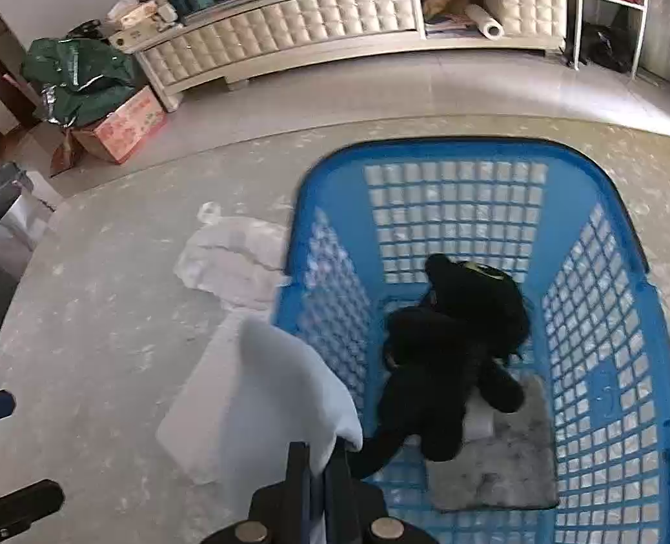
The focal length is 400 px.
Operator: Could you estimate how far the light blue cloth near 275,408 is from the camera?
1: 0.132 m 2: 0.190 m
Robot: 1
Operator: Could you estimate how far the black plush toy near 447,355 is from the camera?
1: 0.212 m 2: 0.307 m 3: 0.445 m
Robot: 1
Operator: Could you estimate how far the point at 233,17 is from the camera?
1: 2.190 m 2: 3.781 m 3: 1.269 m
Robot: 3
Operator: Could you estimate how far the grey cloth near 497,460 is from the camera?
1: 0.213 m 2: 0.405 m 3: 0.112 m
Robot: 1
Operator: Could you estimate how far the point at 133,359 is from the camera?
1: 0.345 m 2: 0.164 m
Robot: 1
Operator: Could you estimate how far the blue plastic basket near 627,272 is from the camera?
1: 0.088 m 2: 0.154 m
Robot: 2
